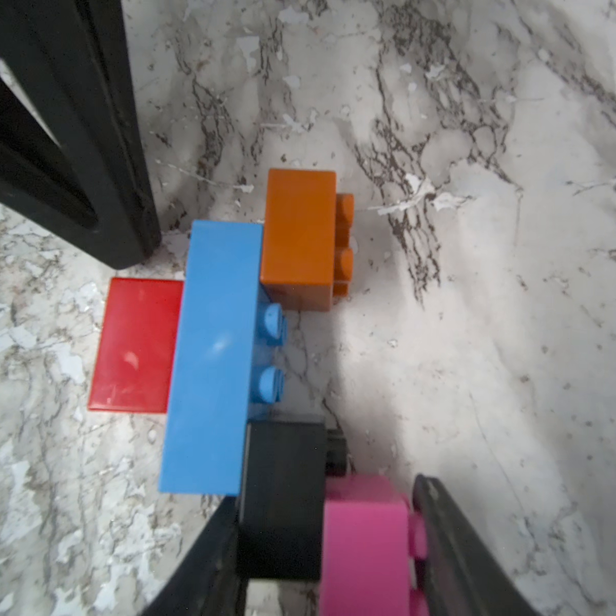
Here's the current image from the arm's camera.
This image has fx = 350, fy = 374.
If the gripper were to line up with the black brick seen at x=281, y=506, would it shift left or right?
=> Left.
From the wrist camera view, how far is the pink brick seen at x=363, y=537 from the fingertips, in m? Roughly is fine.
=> 0.02 m.
